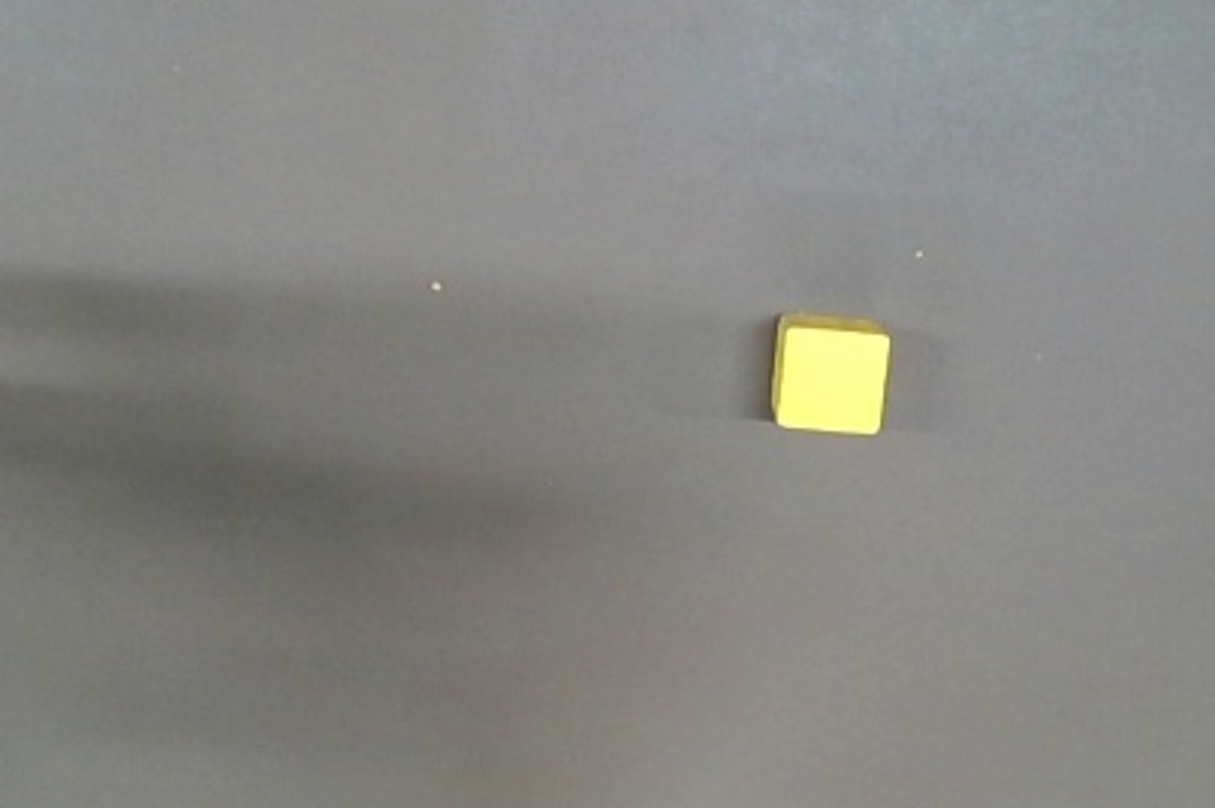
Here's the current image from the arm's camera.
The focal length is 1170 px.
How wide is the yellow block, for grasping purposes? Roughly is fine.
5cm
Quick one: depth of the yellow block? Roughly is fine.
55cm
